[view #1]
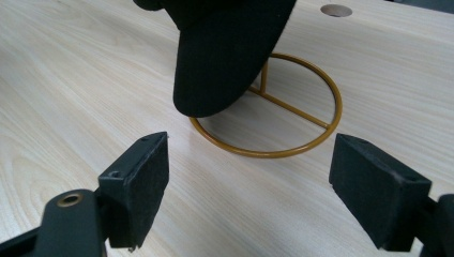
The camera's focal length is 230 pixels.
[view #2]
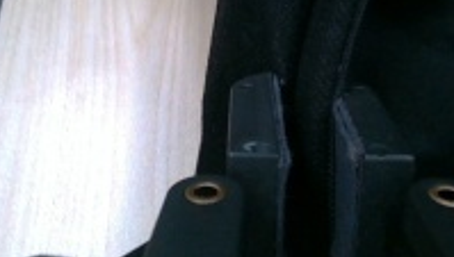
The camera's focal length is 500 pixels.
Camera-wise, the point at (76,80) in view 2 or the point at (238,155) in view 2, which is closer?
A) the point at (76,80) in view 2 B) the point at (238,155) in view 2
B

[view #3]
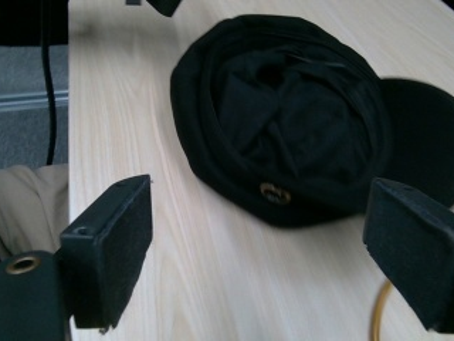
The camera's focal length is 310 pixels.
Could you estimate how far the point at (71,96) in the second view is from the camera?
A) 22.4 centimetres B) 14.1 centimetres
A

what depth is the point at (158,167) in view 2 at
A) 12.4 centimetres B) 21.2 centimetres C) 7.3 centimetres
B

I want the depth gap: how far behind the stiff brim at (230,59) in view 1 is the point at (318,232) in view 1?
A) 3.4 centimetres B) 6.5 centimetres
A

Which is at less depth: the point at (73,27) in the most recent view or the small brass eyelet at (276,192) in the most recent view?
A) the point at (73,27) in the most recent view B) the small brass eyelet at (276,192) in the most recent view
B

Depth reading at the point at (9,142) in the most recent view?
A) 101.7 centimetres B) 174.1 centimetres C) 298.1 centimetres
A

